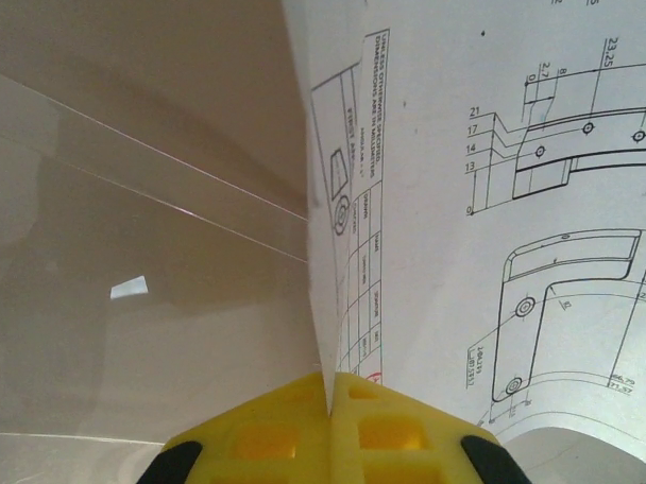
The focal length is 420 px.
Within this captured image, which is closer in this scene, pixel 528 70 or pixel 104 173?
pixel 104 173

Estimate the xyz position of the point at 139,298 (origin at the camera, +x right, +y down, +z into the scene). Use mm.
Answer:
(-42, 13, 97)

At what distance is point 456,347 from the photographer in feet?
0.488

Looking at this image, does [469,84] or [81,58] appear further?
[469,84]

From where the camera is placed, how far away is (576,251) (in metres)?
0.145

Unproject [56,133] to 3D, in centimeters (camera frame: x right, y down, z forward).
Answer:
(-4.9, -2.0, 7.6)

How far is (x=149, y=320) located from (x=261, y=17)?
7.2 centimetres

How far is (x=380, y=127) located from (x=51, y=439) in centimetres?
11.5

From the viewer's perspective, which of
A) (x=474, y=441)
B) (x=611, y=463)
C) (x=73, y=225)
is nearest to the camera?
(x=474, y=441)

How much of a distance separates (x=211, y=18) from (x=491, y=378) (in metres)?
0.155

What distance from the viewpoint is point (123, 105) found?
7.7cm

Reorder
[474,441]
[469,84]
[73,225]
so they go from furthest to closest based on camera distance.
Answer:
[469,84], [73,225], [474,441]

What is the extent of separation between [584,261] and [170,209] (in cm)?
14.0

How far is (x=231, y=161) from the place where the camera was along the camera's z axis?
0.089 metres

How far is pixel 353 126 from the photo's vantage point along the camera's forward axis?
0.314 feet

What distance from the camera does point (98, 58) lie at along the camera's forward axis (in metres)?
0.073

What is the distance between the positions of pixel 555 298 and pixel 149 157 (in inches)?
5.69

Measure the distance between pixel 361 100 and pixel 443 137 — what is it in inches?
1.11

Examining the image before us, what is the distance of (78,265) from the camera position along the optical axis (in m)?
0.088

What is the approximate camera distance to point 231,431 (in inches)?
2.65

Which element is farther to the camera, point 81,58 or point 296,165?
point 296,165

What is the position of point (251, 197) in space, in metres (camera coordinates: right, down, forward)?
(-0.016, -0.010, 0.095)

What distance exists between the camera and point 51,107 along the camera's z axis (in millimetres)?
74
